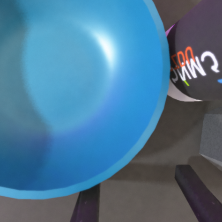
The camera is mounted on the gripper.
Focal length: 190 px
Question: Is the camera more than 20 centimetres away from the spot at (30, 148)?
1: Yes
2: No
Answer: 2: No

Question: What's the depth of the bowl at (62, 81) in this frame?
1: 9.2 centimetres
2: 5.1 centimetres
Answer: 1: 9.2 centimetres

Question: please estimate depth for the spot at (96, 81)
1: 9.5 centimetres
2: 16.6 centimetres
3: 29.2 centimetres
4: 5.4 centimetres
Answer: 1: 9.5 centimetres

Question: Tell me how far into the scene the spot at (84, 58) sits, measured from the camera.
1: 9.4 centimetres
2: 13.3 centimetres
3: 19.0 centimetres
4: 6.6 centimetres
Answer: 1: 9.4 centimetres

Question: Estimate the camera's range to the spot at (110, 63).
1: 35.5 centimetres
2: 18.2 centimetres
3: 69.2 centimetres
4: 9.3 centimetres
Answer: 4: 9.3 centimetres

